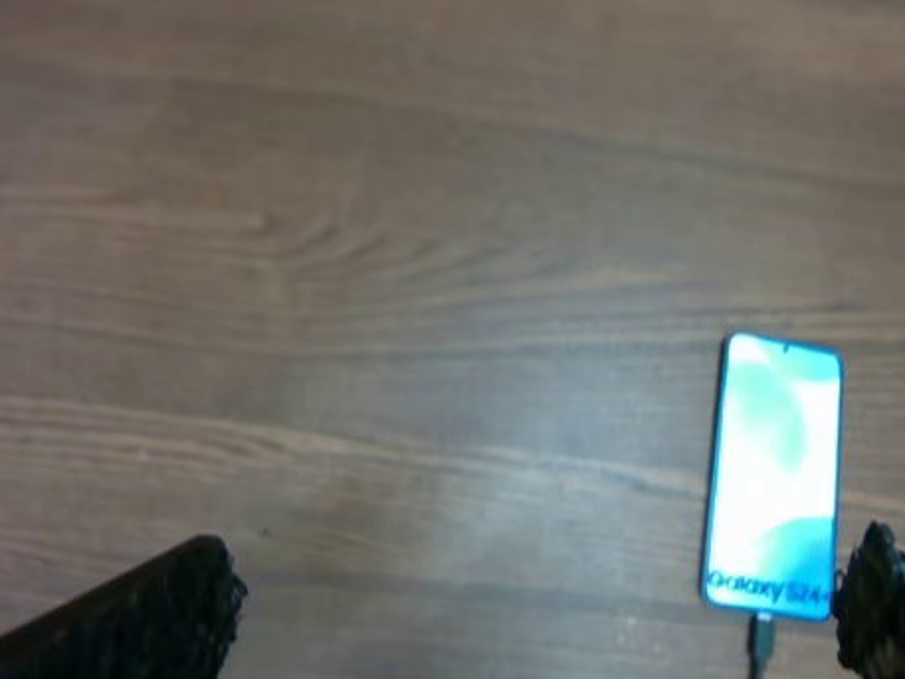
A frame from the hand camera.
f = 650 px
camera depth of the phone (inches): 15.0
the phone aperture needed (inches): 2.9
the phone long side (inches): 6.2
